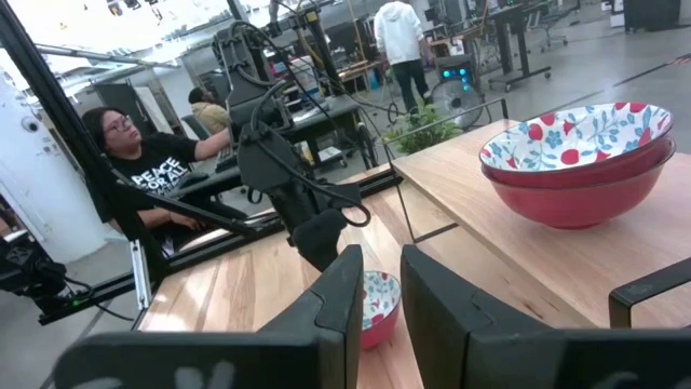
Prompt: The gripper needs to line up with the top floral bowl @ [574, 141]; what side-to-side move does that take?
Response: 18.5cm to the right

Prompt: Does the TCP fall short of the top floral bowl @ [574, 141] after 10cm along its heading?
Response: yes

